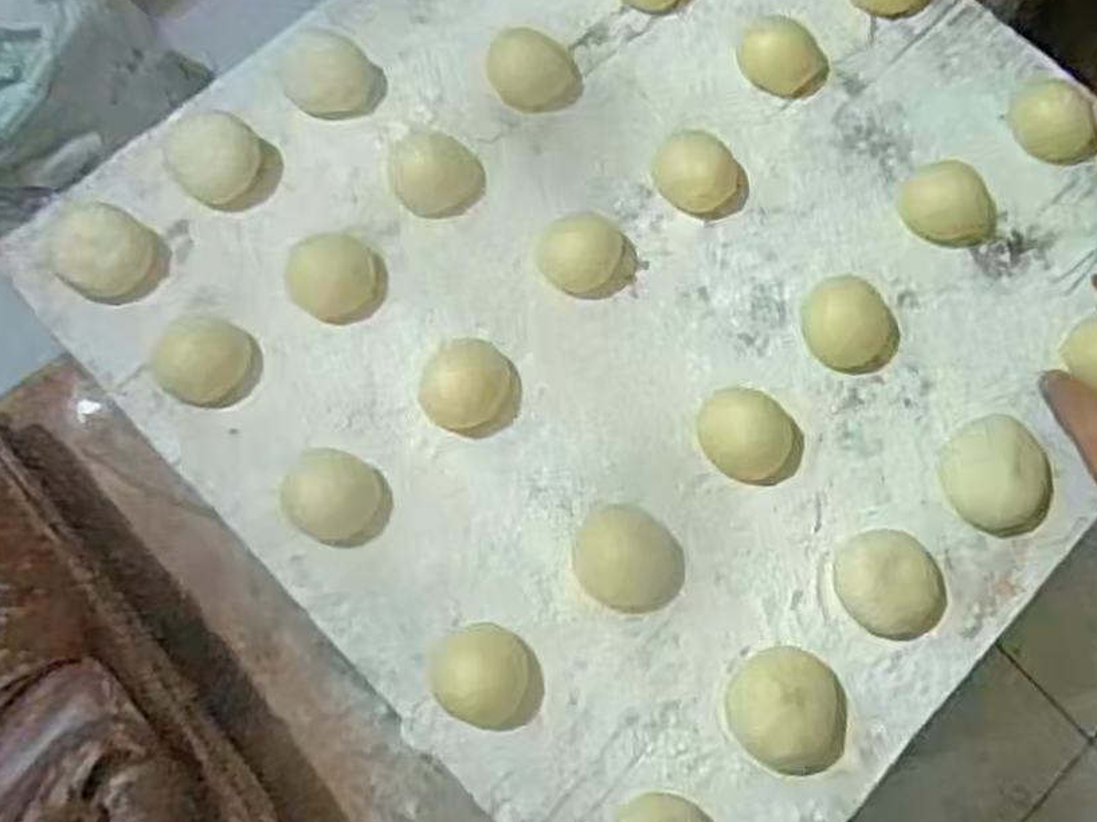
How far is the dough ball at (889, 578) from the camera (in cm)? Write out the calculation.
Edge pixels: (833, 585), (945, 585)
Real size ≈ 6.0 cm
Size in pixels = 945 − 833 = 112 px
Focal length ≈ 990 px
Depth = focal length × real size ÷ size in pixels = 990 × 6.0 ÷ 112 = 53.0 cm
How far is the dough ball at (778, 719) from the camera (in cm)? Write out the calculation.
Edge pixels: (785, 646), (785, 774)
Real size ≈ 6.6 cm
Size in pixels = 774 − 646 = 128 px
Depth = focal length × real size ÷ size in pixels = 990 × 6.6 ÷ 128 = 51.0 cm
